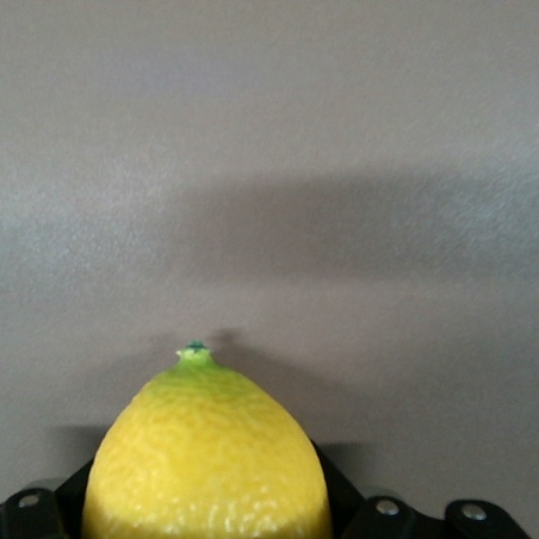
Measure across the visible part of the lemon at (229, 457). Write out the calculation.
Real span ~ 5.4 cm
Endpoints: (95, 457), (316, 457)
Span in pixels = 316 - 95 = 221 px
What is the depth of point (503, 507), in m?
0.15
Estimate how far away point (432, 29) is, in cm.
13.0
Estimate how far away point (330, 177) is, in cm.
13.6
